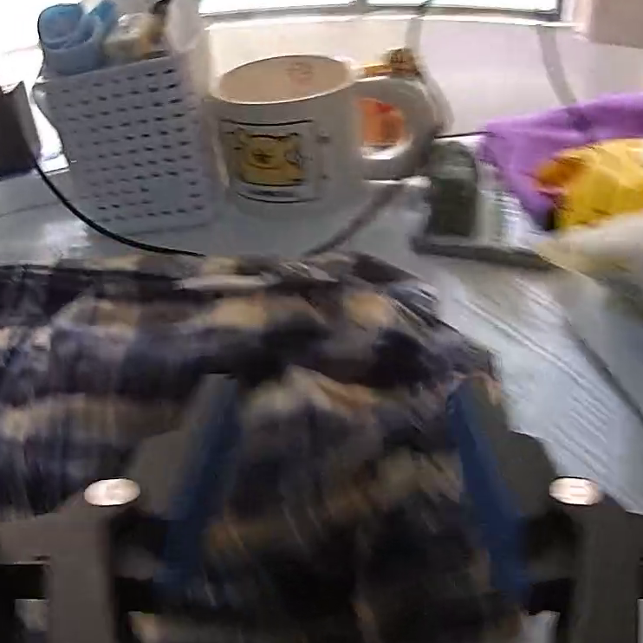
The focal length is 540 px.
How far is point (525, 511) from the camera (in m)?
0.070
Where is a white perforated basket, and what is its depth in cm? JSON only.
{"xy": [129, 123], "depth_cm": 29.0}
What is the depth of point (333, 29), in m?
1.820
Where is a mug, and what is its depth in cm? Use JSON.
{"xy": [288, 120], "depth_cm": 29.6}
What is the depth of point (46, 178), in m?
0.362
